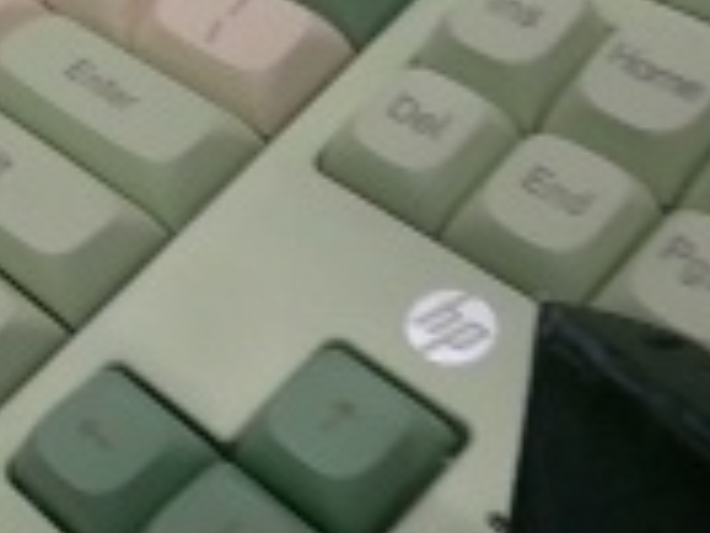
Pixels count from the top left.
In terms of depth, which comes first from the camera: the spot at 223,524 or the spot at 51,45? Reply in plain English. The spot at 223,524.
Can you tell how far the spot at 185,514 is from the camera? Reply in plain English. 0.123 meters from the camera.
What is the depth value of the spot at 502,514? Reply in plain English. I'd estimate 0.130 meters.
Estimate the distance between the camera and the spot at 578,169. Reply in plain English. It's about 0.146 meters away.
